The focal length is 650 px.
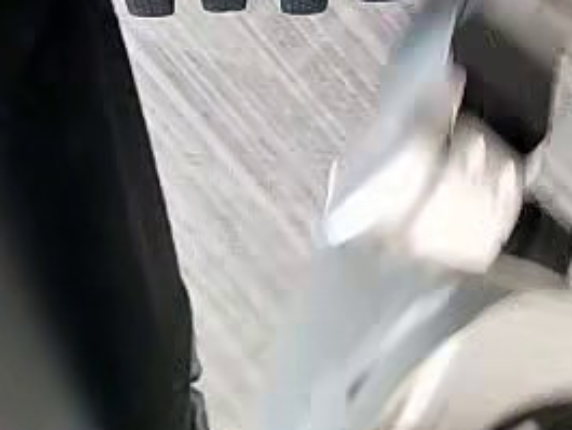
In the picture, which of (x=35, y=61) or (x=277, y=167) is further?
(x=277, y=167)

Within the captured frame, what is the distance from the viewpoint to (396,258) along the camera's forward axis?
0.180 m

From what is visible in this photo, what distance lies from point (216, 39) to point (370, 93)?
170 mm

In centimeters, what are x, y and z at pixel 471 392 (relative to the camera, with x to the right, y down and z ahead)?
(2.3, 2.2, 8.7)

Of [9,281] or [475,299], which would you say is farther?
[475,299]

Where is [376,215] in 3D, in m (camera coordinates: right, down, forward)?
(0.027, 0.000, 0.197)

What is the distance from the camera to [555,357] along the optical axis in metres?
0.091

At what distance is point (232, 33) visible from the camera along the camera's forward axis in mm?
655

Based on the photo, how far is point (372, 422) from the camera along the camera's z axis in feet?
0.287

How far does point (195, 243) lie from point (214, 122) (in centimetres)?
14.7

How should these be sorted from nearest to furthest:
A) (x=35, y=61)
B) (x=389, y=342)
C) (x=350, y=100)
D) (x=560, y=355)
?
(x=35, y=61) → (x=560, y=355) → (x=389, y=342) → (x=350, y=100)

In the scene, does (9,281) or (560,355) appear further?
(560,355)

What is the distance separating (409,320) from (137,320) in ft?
0.323

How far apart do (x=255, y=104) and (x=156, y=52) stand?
0.409 feet

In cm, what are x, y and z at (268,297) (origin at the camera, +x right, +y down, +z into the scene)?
(-2.1, 9.2, 75.3)

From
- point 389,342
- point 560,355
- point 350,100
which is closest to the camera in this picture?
point 560,355

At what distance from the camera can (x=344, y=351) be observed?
14.4 centimetres

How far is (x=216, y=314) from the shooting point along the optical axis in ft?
2.562

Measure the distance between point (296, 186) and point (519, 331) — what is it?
0.575 m

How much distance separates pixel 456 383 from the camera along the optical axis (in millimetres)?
89

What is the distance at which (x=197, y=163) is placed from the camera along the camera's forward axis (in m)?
0.719

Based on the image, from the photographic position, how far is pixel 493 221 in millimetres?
200

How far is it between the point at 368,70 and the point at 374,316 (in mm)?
510
